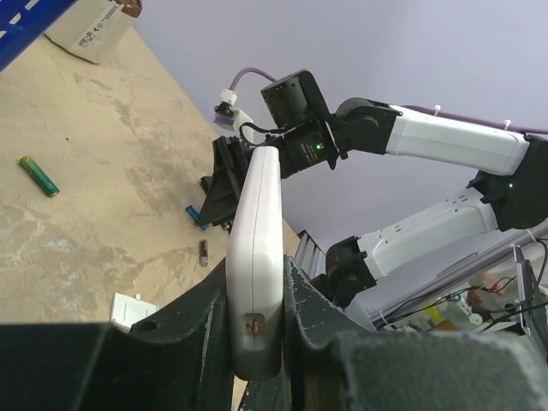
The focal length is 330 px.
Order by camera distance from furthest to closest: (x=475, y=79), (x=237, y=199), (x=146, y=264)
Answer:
(x=475, y=79)
(x=237, y=199)
(x=146, y=264)

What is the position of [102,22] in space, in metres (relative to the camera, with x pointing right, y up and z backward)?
(-0.250, 0.262, -0.466)

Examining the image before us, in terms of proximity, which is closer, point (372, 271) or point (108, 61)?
point (372, 271)

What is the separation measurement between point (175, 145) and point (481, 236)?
2.326 ft

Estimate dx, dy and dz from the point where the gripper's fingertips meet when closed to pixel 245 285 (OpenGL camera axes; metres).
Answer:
(-0.001, 0.003, 0.056)

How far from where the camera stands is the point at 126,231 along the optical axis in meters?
0.37

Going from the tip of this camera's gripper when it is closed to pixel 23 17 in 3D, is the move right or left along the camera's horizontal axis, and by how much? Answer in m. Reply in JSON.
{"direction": "left", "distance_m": 0.143}

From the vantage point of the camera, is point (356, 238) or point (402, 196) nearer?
point (356, 238)

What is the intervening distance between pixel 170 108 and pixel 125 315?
47.2cm

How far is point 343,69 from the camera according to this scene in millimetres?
728

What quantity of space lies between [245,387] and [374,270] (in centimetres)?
25.5

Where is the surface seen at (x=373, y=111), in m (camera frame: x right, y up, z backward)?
(0.116, 0.119, -0.410)

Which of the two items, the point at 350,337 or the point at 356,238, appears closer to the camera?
the point at 350,337

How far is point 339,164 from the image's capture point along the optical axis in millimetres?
793

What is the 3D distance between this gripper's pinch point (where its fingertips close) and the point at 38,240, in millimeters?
240

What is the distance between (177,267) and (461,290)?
2.352 ft

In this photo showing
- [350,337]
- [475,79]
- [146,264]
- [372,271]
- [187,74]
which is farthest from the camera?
[187,74]

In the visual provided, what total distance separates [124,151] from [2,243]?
22.5 centimetres

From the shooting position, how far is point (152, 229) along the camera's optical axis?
41.1 cm

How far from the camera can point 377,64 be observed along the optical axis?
712mm

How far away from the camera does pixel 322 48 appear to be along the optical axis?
72.4 cm

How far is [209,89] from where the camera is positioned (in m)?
0.79

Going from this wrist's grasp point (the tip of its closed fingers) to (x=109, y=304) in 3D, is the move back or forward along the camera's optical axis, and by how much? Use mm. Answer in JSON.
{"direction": "forward", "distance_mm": 153}

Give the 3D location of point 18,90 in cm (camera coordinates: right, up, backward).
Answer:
(-29.0, 13.1, -36.7)

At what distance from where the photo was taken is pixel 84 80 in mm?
479

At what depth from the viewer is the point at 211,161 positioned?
0.67 meters

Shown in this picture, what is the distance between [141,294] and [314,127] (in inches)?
11.07
